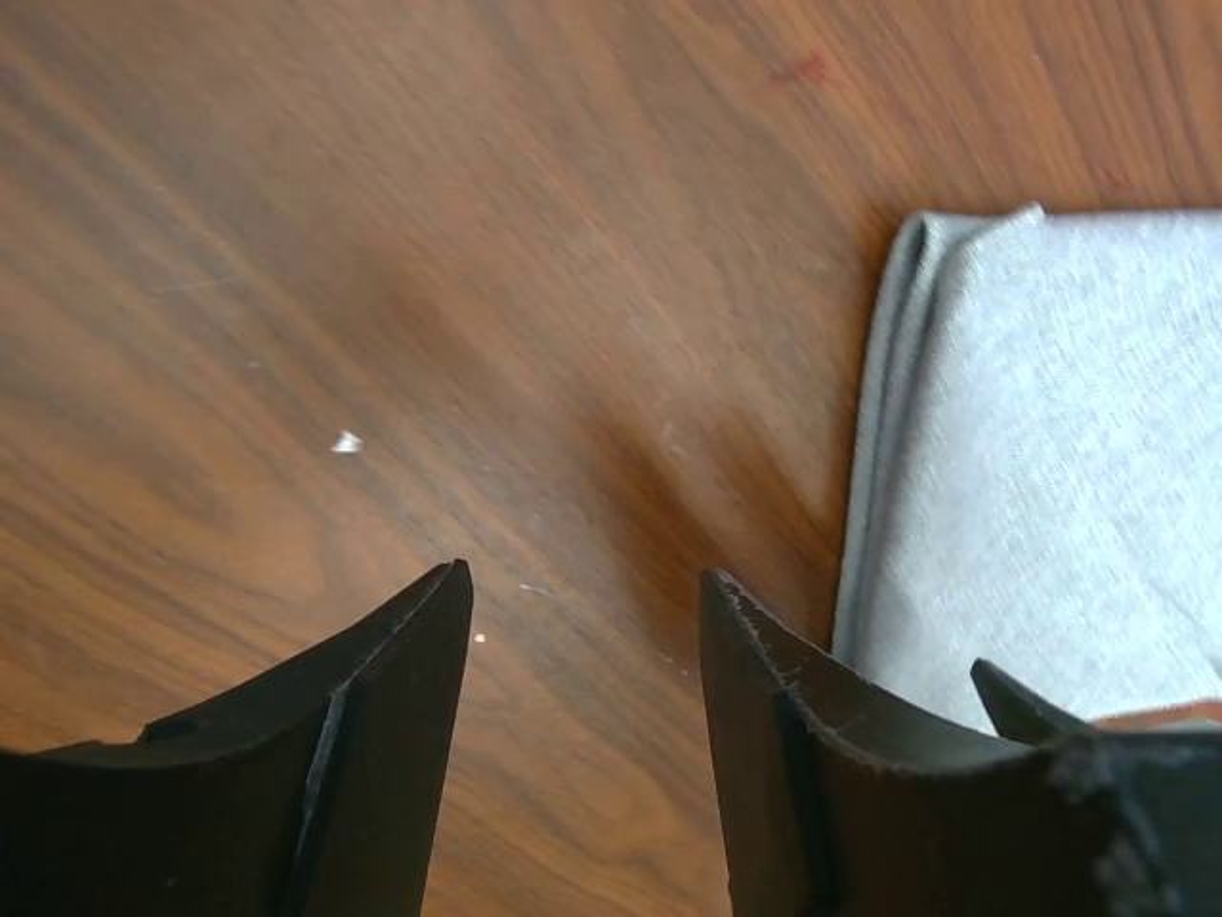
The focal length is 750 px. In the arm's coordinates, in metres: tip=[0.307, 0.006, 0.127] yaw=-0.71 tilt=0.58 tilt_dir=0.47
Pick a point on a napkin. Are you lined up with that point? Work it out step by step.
Napkin: at (1049, 478)
Going straight down, the gripper lands at: (513, 435)
Offset right in the image: about 0.223 m
Offset up in the image: about -0.030 m
Image right, in the arm's axes = (cos(yaw), sin(yaw)) = (cos(-0.71), sin(-0.71)) = (0.758, -0.652)
Image up, in the arm's axes = (-sin(yaw), cos(yaw)) = (0.652, 0.758)
Move = offset right * image right + offset up * image up = 0.223 * (0.758, -0.652) + (-0.030) * (0.652, 0.758) = (0.149, -0.168) m
Target = tip + move = (0.307, 0.006) + (0.149, -0.168) = (0.456, -0.162) m
Distance to move = sqrt(0.149^2 + (-0.168)^2) = 0.225 m
Lined up (within 0.02 m)? 0.225 >= 0.02, so no
